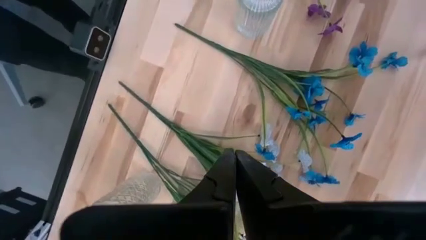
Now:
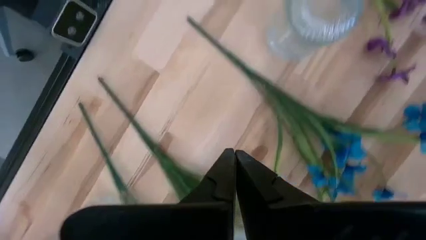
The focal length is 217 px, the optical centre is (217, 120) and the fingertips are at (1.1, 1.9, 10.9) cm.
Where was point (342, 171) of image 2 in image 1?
[313, 106]
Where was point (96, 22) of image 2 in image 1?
[110, 41]
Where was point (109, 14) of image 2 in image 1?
[118, 34]
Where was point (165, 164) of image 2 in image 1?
[182, 135]
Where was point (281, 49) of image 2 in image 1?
[247, 30]
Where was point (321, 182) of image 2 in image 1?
[297, 114]
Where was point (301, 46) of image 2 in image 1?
[258, 21]
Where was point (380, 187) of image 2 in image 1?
[347, 115]
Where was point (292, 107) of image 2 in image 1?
[265, 69]
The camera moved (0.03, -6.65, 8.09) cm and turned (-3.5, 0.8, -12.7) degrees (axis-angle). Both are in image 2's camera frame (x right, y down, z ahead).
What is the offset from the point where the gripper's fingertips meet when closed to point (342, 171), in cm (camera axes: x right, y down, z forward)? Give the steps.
Match in image 1: (313, 106)
Lens distortion: small
Without the rotation = (313, 106) rotated by (3.5, -0.8, 12.7) degrees = (312, 114)
Parallax in y = 114 - 171 = -57 px
Pixels from centre = 114 - 120 = -6 px
Depth = (focal length * move down - pixels from centre * move ahead) / parallax = (217 * (-6.65) - (-6) * 8.09) / (-57) = (-1443.05 - (-48.54)) / (-57) = -1394.51 / (-57) = 24.5 cm
Right of the camera ~ 14.3 cm
Down from the camera ~ 5.8 cm
Offset = (right, down, depth) - fingertips = (14.3, 5.8, 24.5) - (1.1, 1.9, 10.9) = (13.2, 3.9, 13.6) cm
Would closing now pinch that exact spot? no
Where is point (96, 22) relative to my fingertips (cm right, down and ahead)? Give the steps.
Match in image 1: (110, 41)
Lens distortion: small
Without the rotation = (110, 41) rotated by (3.5, -0.8, 12.7) degrees = (125, 2)
Parallax in x = 125 - 96 = 29 px
Pixels from centre = 125 - 217 = -92 px
Depth = (focal length * move right - pixels from centre * move ahead) / parallax = (217 * 0.03 - (-92) * 8.09) / 29 = (6.51 - (-744.28)) / 29 = 750.79 / 29 = 25.9 cm
Right of the camera ~ -14.7 cm
Down from the camera ~ -11.8 cm
Offset = (right, down, depth) - fingertips = (-14.7, -11.8, 25.9) - (1.1, 1.9, 10.9) = (-15.8, -13.7, 15.0) cm
Would closing now pinch that exact spot? no
